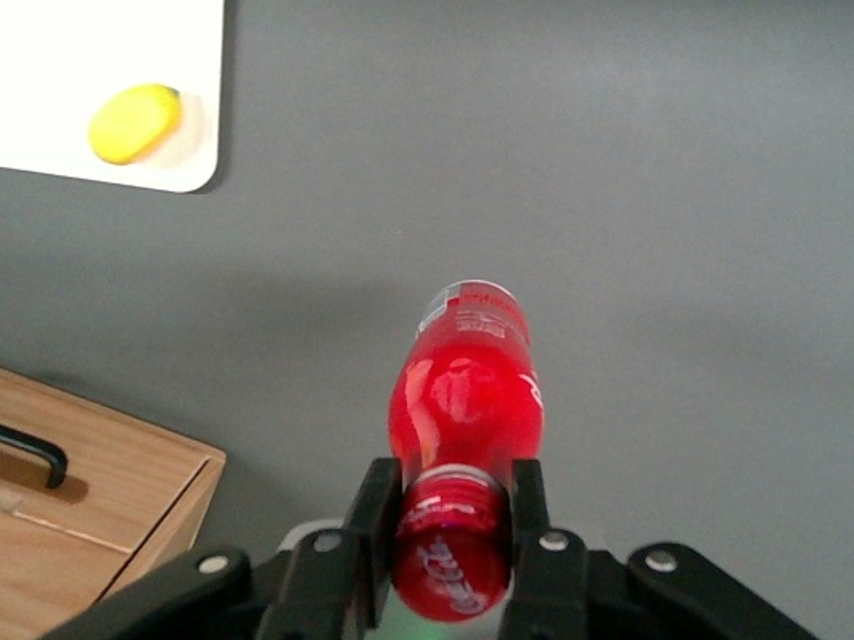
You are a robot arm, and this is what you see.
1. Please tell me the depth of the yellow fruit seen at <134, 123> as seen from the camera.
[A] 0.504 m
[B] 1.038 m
[A]
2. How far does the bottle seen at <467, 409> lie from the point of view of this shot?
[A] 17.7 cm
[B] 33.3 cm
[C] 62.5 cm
[A]
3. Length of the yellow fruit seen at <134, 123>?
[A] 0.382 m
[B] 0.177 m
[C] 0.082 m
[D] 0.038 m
[C]
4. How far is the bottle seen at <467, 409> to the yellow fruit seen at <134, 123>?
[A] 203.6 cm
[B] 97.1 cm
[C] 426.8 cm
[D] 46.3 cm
[D]
